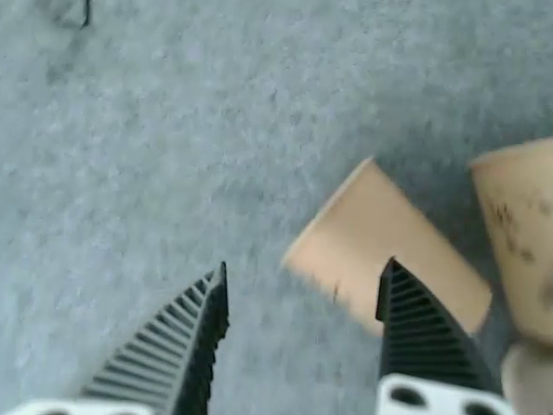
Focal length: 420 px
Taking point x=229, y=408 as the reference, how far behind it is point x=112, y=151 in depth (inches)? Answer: Approx. 1.6 inches
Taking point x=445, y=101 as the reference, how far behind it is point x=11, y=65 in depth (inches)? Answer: Approx. 1.9 inches
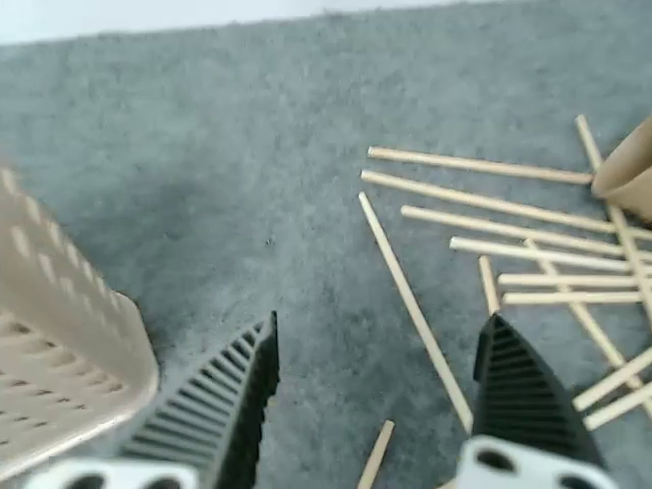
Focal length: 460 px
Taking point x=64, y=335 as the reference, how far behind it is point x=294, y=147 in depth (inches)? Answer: Approx. 5.6 inches
